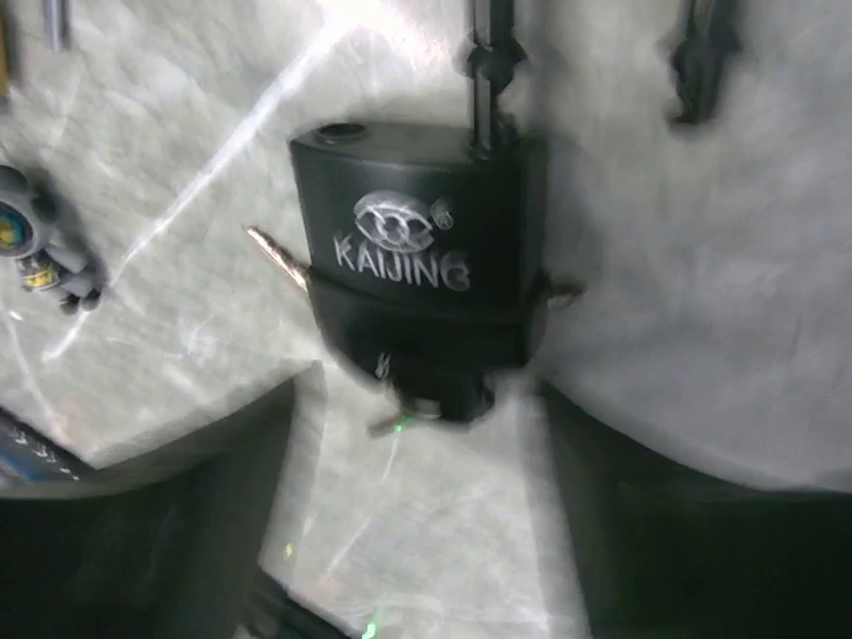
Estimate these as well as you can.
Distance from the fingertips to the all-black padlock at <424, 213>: 63mm.
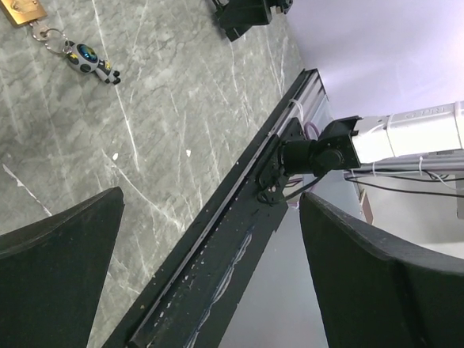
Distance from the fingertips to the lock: 245mm.
